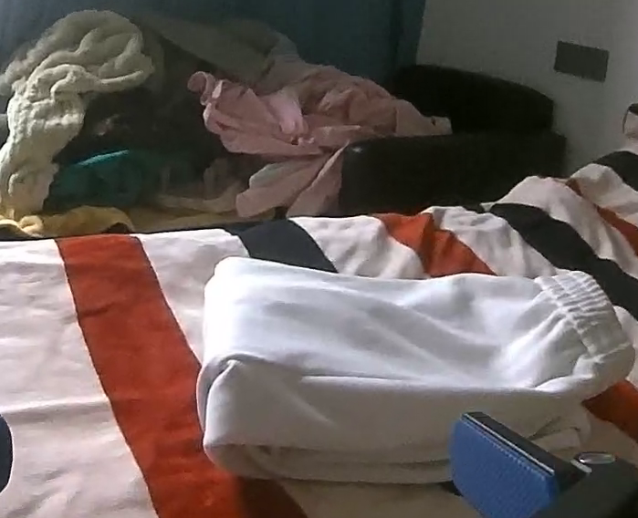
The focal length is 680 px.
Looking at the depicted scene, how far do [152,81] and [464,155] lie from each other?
0.736 m

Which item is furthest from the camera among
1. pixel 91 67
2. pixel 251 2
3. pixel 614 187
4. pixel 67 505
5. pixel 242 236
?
pixel 251 2

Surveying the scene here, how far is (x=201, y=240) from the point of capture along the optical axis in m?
0.821

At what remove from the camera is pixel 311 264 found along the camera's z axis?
0.809 m

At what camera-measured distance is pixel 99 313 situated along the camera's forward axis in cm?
65.8

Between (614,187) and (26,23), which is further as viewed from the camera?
(26,23)

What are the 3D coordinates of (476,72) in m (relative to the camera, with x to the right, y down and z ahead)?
(0.502, -0.576, 2.051)

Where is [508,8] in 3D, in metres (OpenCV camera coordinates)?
(0.581, -0.737, 1.896)

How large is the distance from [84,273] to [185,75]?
98.0 centimetres

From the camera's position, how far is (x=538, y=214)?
989 millimetres

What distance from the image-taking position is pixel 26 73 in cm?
146.4

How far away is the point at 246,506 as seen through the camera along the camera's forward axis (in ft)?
1.453

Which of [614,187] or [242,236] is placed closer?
[242,236]

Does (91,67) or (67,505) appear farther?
(91,67)

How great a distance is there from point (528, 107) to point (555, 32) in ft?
0.752

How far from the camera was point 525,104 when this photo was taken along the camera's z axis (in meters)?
1.848

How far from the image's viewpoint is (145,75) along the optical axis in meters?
1.497

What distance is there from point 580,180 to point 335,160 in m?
0.539

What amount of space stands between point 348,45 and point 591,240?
1385 mm

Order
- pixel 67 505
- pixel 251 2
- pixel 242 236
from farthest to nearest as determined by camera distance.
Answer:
pixel 251 2 → pixel 242 236 → pixel 67 505

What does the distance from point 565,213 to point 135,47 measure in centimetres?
105.8

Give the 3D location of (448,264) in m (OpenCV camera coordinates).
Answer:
(0.163, 0.006, 0.853)

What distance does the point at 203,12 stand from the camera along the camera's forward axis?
1.814m
